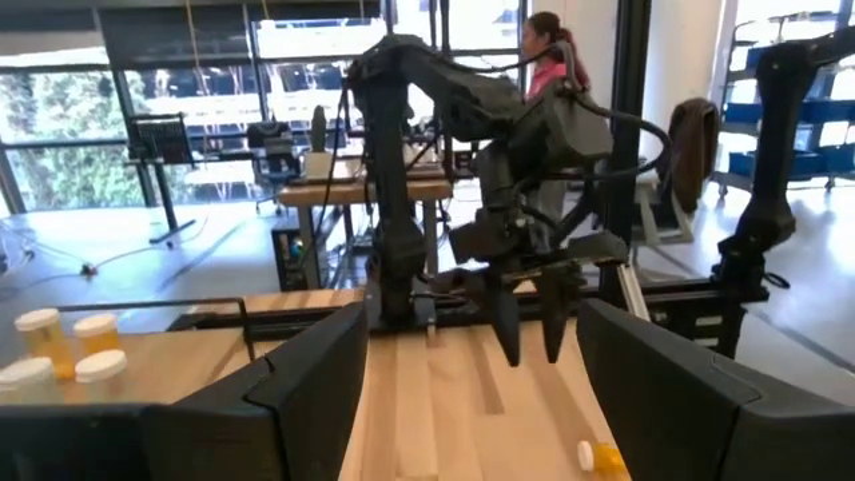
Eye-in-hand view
Suppose two copies of the white cap at column 104, row 362 slid sideways at the same speed in opposite directions. Which way, left or right, is the one that exits the photo last going?
right
Is the right half of the image free of the bottle at column 36, row 325?
yes
